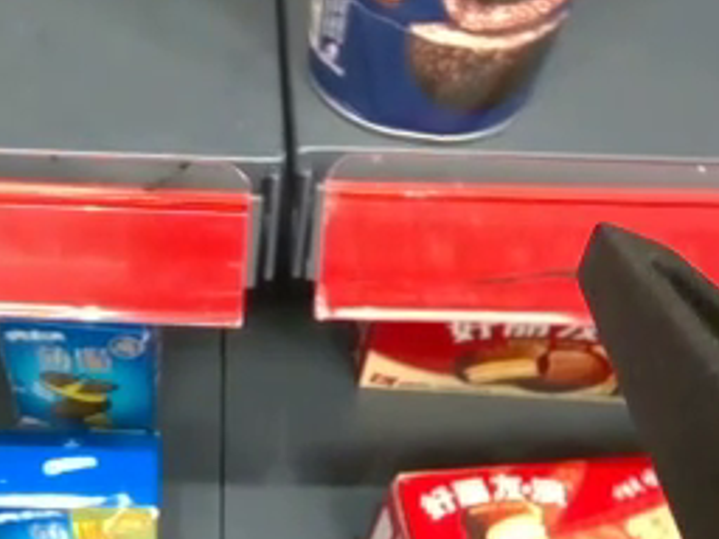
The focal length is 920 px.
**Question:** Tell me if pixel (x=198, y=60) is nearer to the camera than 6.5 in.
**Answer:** no

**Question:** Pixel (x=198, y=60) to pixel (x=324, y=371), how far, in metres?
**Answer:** 0.55 m

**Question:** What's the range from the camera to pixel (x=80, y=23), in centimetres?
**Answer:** 30 cm

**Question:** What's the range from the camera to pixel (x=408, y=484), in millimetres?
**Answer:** 620 mm

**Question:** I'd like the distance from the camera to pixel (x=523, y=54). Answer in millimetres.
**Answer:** 270 mm

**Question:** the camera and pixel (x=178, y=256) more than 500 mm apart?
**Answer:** no

